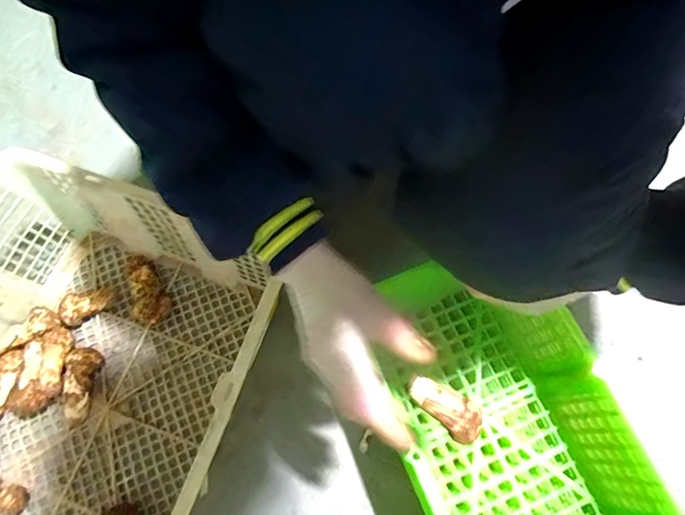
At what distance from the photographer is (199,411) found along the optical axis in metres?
0.53

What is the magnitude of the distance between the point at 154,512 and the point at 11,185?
0.41 metres

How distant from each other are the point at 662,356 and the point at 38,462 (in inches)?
32.15

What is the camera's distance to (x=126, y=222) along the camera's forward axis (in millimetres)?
536

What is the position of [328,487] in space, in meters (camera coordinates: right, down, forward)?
(-0.017, 0.281, 0.521)

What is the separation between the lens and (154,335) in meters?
0.56

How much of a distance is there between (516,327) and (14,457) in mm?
637

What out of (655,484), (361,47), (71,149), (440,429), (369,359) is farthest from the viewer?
(71,149)

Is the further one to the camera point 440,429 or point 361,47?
point 440,429

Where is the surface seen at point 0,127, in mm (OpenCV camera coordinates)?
(-527, -200, 655)

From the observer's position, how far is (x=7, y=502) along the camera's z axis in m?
0.48

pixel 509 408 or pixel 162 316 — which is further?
pixel 162 316

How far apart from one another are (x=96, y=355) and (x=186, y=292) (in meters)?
0.13

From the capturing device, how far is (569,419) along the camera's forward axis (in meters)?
0.50

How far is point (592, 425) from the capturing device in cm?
46.5

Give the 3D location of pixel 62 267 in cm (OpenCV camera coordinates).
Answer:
(-38.7, 1.3, 58.7)

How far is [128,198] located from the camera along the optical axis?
466 mm

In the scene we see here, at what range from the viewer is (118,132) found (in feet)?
2.14

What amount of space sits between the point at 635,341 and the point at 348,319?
487 mm

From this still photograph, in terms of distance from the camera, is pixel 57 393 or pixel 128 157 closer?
pixel 57 393

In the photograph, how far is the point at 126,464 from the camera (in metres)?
0.51

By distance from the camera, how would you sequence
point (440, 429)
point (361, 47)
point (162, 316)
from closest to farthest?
point (361, 47) < point (440, 429) < point (162, 316)

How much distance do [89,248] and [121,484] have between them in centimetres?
31.2
